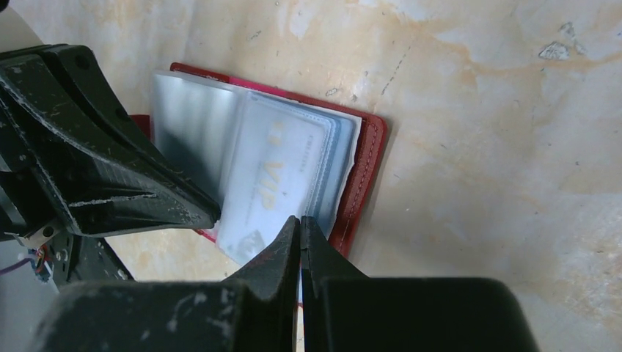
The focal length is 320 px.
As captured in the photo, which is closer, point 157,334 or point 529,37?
point 157,334

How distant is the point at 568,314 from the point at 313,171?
10.9cm

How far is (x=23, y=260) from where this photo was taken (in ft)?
1.422

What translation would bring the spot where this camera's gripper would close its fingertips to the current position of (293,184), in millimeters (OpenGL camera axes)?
(-5, 17, -6)

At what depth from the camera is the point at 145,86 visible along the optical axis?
245 mm

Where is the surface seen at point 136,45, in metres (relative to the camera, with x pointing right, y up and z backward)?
(-0.139, 0.105, -0.249)

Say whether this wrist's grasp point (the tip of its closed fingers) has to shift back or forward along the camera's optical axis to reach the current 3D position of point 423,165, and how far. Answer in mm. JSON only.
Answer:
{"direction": "back", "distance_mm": 18}

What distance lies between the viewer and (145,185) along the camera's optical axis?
0.583ft

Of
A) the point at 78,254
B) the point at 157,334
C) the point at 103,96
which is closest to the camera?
the point at 157,334

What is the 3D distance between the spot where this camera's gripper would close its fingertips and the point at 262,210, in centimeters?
2.9

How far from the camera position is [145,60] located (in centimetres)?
24.3

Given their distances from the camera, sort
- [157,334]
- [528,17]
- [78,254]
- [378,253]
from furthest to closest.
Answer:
[78,254] → [378,253] → [528,17] → [157,334]

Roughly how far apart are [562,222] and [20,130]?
23.3 centimetres

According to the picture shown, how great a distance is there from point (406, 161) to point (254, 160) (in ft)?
0.258

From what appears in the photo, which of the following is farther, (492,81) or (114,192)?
(114,192)

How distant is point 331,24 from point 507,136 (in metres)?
0.092

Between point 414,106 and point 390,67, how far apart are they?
0.020 metres

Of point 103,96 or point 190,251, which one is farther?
point 190,251

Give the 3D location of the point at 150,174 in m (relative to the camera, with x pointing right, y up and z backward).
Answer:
(-0.088, 0.002, -0.173)

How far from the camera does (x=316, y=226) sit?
0.419ft

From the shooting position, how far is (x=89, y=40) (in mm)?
294

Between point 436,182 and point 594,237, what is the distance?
0.052m

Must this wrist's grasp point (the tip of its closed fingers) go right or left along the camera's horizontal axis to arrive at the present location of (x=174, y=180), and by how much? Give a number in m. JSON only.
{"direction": "left", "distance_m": 0.074}

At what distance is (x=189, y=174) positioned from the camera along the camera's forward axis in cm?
20.4

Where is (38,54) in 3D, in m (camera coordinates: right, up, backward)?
(-0.137, 0.062, -0.158)

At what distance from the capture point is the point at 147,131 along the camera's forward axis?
0.744 ft

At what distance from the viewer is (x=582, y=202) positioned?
0.338ft
